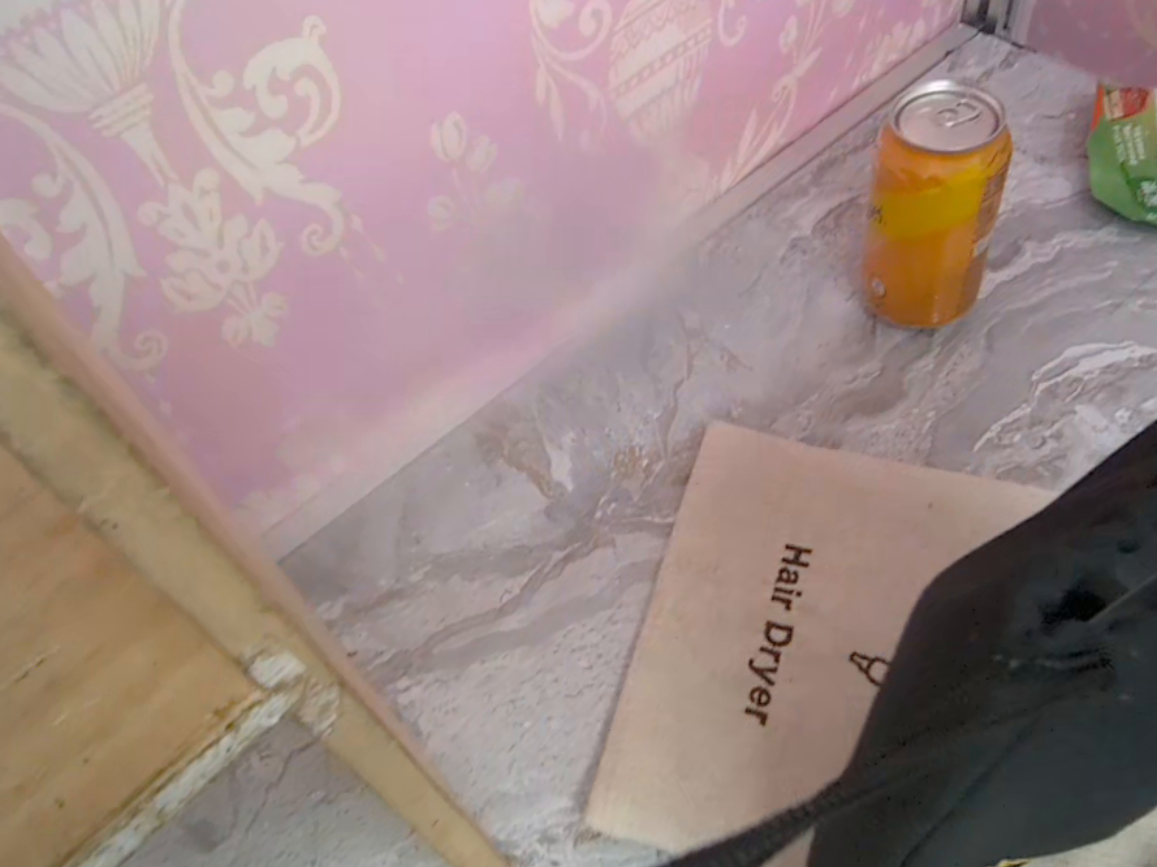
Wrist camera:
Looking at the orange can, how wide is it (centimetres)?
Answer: 6.1 cm.
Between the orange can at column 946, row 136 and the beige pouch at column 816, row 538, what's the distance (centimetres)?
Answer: 19.4 cm.
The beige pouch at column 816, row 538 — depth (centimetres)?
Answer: 44.2 cm.
